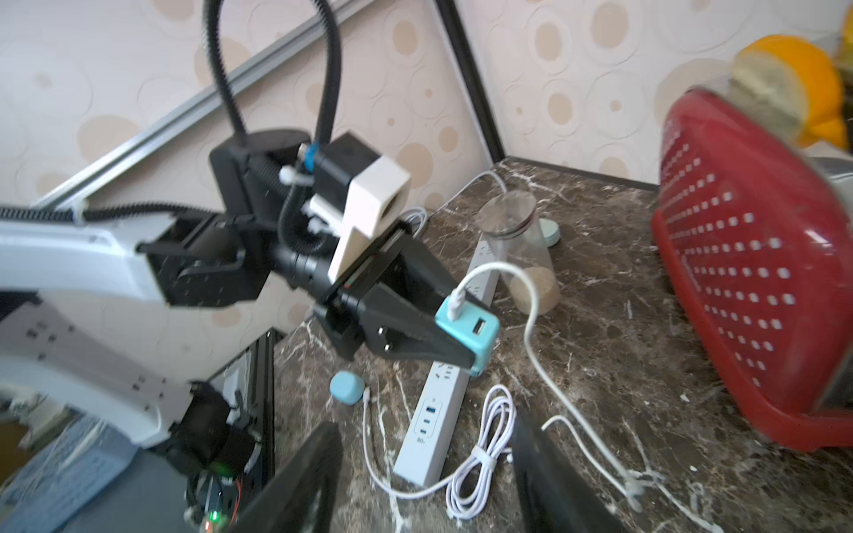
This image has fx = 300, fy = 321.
If the teal charger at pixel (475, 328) and the long power strip were towed in a line straight toward the camera, would the teal charger be in front?
Answer:
Yes
Would it be incorrect to say the teal charger sits farther from the lens than the long power strip?
Answer:
Yes
